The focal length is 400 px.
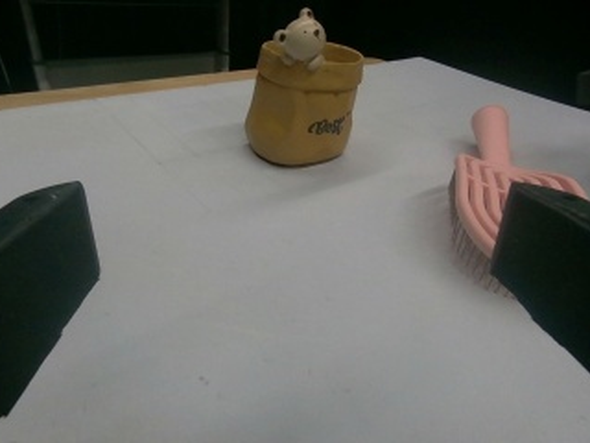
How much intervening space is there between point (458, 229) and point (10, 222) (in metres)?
0.233

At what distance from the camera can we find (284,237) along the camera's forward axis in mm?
235

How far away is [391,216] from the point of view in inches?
10.54

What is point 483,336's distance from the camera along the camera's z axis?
0.192 metres

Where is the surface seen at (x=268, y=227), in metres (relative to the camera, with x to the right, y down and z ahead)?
(-0.016, 0.004, 0.240)

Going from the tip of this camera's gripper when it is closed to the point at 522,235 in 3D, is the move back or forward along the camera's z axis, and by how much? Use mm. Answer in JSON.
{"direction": "back", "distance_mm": 26}

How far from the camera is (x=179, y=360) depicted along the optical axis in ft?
0.522

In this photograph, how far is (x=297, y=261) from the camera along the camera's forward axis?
8.62 inches

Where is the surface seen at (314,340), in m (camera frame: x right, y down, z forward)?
(0.008, 0.052, 0.176)

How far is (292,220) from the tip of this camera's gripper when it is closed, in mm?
143

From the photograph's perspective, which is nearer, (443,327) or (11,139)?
(443,327)

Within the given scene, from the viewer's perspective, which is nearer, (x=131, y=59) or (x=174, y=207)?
(x=174, y=207)

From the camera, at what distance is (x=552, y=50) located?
3.484 feet

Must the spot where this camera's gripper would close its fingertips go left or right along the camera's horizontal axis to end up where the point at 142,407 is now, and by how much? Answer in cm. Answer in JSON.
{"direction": "left", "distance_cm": 5.4}

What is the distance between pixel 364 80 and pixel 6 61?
4.557 ft

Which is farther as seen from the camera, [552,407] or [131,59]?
[131,59]

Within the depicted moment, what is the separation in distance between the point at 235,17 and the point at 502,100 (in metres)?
1.494

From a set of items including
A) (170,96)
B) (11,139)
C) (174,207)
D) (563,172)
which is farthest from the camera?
(170,96)

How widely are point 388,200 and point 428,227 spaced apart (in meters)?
0.036

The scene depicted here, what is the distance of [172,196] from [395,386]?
172 mm

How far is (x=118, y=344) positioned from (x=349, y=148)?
0.251m

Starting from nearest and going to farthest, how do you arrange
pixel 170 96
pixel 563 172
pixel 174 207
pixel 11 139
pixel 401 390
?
pixel 401 390 < pixel 174 207 < pixel 11 139 < pixel 563 172 < pixel 170 96

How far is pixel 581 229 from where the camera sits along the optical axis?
0.069 metres

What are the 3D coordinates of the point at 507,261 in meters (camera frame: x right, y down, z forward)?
(0.045, 0.008, 0.086)

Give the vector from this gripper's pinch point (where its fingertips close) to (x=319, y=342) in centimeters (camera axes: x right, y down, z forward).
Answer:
(1.1, 5.7, 6.8)

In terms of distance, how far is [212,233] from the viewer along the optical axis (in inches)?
9.04

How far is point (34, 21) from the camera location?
1.328 meters
